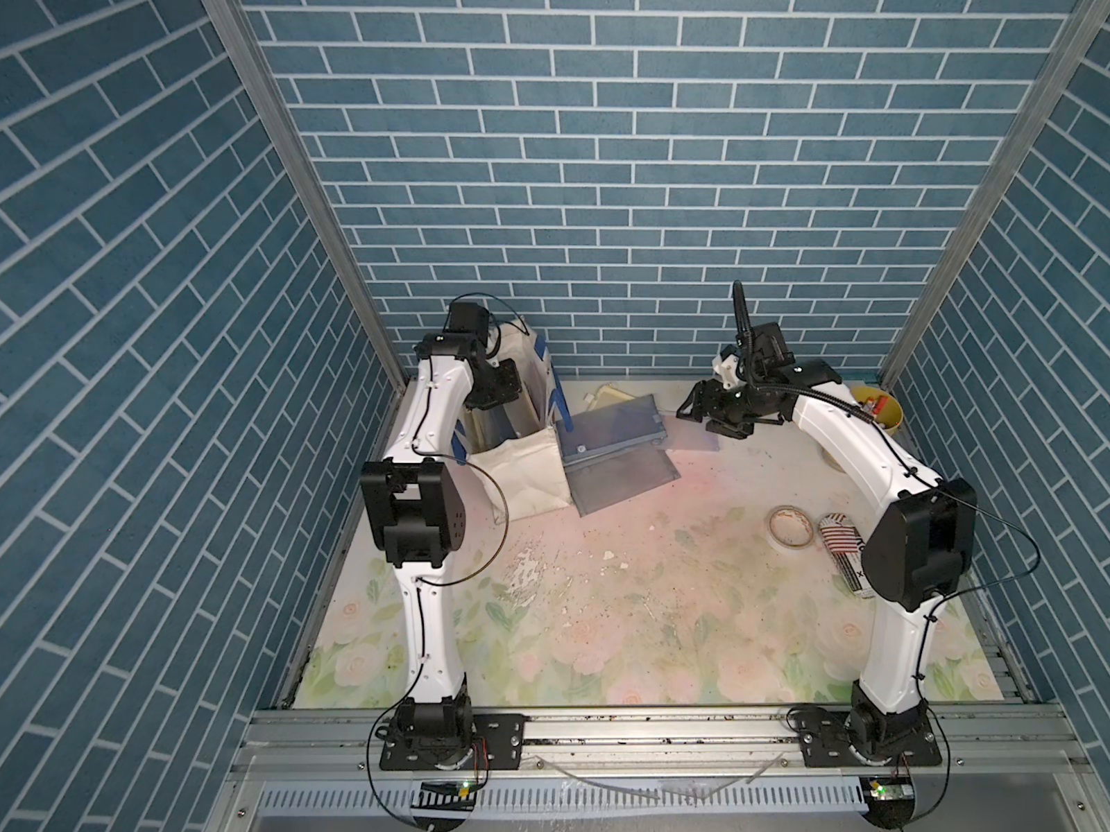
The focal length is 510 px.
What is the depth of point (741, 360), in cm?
74.6
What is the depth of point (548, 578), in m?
0.920
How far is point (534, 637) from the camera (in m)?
0.853
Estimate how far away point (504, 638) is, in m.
0.852
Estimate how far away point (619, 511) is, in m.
1.014
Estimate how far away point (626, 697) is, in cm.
79.4
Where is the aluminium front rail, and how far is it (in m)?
(760, 744), 0.768 m
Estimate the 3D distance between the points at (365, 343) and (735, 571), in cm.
91.7
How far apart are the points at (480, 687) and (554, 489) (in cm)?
35.2
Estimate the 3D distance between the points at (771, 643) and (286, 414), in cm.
89.0
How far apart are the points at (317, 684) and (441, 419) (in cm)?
52.4
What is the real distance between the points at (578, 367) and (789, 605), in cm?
70.7
